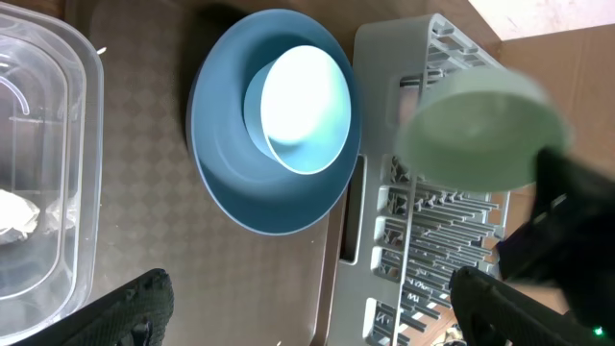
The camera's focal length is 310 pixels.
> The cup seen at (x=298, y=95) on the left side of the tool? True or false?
True
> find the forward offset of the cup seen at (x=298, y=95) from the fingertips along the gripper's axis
27.2 centimeters
